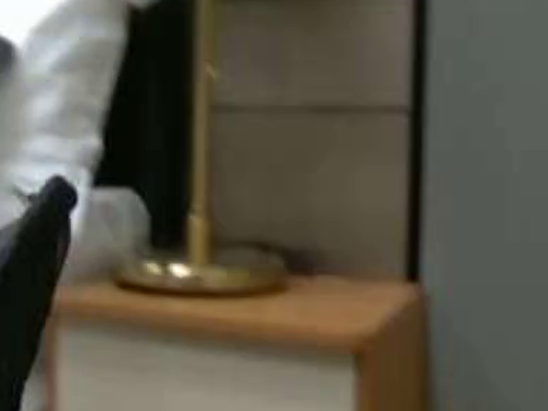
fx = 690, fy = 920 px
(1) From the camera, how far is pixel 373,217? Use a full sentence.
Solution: Seen from the camera, pixel 373,217 lies at a depth of 0.946 m.
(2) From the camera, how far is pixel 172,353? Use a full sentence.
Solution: Seen from the camera, pixel 172,353 lies at a depth of 0.721 m.
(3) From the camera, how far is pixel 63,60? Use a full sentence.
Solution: Seen from the camera, pixel 63,60 lies at a depth of 0.934 m.
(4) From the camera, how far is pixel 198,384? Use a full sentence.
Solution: Seen from the camera, pixel 198,384 lies at a depth of 0.709 m.
